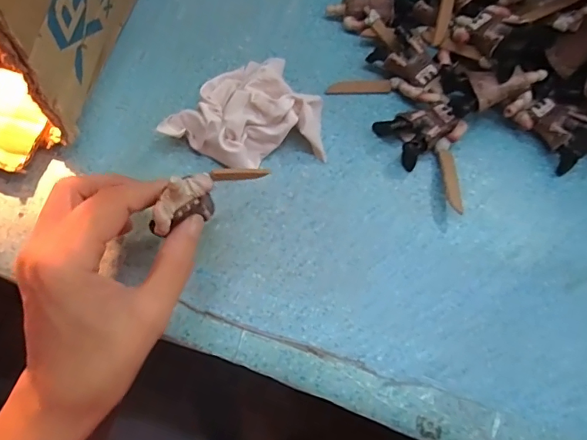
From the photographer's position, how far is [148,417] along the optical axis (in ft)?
1.665

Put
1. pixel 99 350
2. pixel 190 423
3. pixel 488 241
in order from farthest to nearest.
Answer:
1. pixel 190 423
2. pixel 488 241
3. pixel 99 350

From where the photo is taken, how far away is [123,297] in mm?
195

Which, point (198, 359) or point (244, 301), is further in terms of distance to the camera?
point (198, 359)

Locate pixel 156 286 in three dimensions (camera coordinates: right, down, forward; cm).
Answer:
(-6.3, 3.0, 20.6)

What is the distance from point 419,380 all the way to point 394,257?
0.066m

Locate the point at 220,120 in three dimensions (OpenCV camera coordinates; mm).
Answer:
(-47, -63, 281)

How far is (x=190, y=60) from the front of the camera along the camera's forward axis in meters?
0.322

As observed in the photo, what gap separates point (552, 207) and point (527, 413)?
0.393 ft

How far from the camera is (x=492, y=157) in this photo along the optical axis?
0.309 meters

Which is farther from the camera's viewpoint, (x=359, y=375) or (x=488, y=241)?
(x=488, y=241)

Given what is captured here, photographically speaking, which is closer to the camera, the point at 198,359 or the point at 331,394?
the point at 331,394

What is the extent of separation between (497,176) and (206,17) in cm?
23.5

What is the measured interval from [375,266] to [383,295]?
17 millimetres

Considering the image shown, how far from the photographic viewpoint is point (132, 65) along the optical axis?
0.315 m

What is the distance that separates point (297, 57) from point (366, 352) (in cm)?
20.5

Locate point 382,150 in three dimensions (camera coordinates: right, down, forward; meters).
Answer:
(0.058, -0.046, 0.306)

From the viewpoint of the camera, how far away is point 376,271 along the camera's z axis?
0.277m

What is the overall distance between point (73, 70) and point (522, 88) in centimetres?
27.8

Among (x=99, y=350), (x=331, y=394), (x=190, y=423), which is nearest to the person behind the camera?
(x=99, y=350)

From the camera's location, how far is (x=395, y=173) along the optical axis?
0.987 feet

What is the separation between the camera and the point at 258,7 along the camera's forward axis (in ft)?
1.124

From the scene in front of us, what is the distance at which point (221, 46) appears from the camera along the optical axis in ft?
1.076
